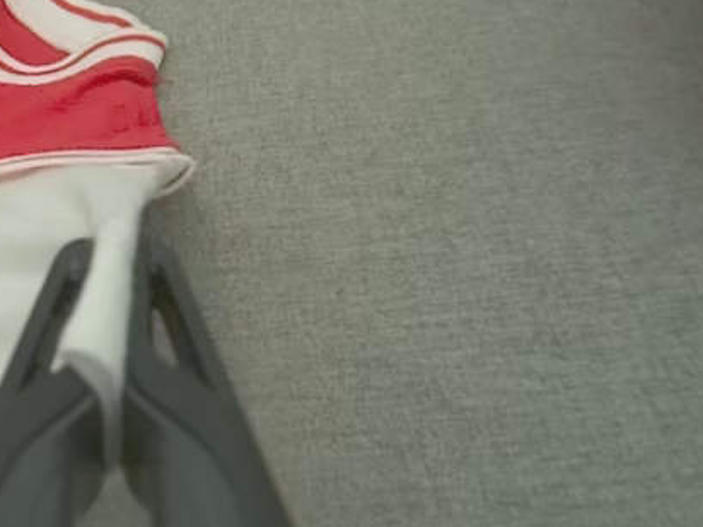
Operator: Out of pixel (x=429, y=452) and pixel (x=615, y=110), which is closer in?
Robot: pixel (x=429, y=452)
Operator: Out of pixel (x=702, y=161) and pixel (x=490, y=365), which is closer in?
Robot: pixel (x=490, y=365)
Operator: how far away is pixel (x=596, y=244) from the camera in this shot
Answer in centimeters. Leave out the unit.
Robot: 21.4
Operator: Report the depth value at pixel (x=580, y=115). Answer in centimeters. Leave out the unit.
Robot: 24.6
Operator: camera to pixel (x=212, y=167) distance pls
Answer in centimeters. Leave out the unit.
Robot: 22.5
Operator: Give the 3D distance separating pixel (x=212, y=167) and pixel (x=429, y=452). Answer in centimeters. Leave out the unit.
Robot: 9.3
